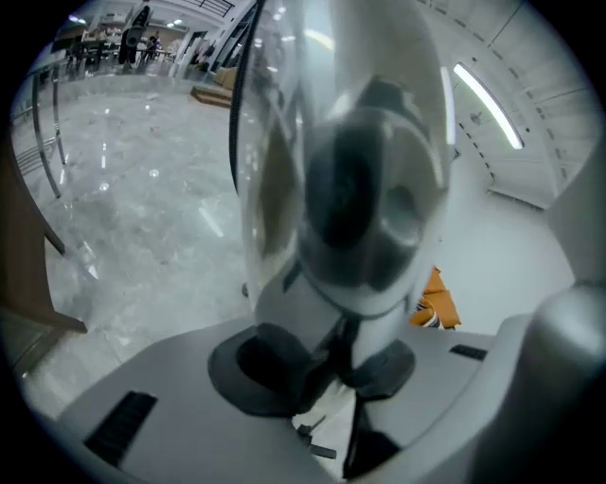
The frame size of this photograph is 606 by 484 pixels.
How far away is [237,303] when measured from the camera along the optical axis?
662 millimetres

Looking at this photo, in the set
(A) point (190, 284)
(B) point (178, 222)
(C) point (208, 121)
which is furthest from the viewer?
(C) point (208, 121)

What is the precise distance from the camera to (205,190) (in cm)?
90.9

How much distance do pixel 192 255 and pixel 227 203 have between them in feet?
1.616

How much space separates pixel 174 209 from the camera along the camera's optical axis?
27.13 inches

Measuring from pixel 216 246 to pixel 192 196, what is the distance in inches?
16.90

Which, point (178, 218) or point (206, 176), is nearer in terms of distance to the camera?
point (178, 218)

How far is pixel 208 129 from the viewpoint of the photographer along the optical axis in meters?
1.349

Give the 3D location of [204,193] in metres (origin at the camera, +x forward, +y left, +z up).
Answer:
(0.887, 0.738, 0.352)

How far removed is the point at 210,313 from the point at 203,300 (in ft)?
0.238

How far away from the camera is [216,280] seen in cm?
66.3

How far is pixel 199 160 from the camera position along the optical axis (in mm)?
1011

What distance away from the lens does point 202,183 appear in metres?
0.913

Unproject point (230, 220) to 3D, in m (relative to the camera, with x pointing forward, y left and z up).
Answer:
(0.917, 0.517, 0.144)

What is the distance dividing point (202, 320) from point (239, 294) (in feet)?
0.744

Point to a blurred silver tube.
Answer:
(350,181)

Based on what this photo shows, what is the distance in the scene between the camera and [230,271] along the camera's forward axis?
73.8 cm

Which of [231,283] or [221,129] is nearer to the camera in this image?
[231,283]
